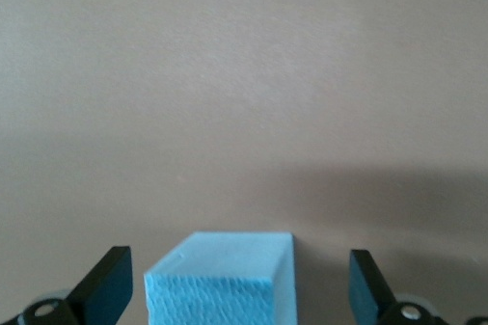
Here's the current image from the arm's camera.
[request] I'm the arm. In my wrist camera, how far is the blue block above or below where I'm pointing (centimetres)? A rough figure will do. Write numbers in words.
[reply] One centimetre down
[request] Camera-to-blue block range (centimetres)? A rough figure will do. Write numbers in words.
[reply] Fifteen centimetres
